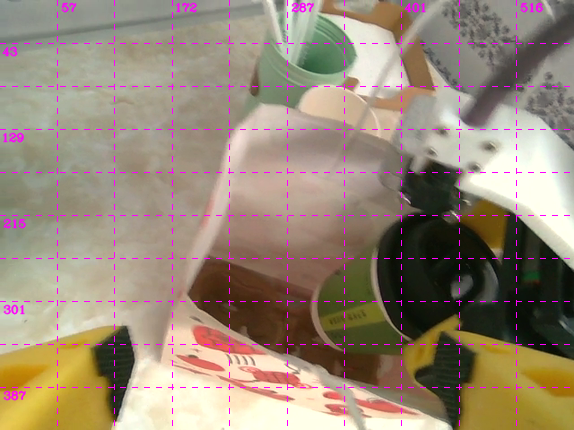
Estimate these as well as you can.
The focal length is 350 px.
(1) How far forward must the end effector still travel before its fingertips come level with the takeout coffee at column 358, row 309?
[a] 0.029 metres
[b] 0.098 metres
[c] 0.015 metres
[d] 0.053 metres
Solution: [b]
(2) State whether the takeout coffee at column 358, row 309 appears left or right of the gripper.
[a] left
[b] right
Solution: [b]
